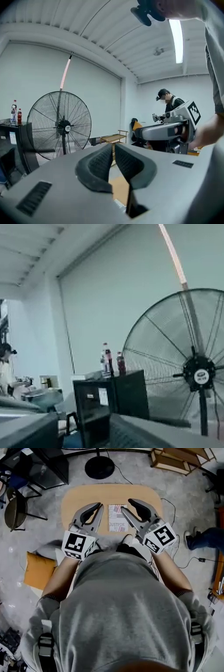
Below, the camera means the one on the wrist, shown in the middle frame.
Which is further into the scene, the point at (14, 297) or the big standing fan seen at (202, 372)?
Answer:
The point at (14, 297) is more distant.
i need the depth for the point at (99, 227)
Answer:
About 1.60m.
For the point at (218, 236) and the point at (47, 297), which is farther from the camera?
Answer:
the point at (47, 297)
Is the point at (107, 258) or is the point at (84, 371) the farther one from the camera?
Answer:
That would be the point at (84, 371).
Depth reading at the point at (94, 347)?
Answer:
Estimated at 2.03m.
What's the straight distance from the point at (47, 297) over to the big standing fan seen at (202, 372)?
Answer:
That's roughly 2.27m.
